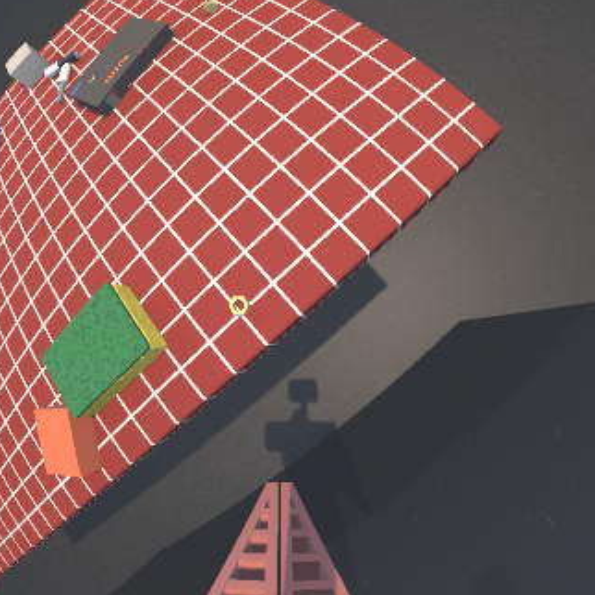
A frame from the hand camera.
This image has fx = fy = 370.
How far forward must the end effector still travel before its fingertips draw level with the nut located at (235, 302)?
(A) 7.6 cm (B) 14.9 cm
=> B
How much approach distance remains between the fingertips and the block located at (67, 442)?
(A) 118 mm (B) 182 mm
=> A
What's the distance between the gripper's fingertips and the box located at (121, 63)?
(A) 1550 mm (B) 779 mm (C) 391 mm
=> C
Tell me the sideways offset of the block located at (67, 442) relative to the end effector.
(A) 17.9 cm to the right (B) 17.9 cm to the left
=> B
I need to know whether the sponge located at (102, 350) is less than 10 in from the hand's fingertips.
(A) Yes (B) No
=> A
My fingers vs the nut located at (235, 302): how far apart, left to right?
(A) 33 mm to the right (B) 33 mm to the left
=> B
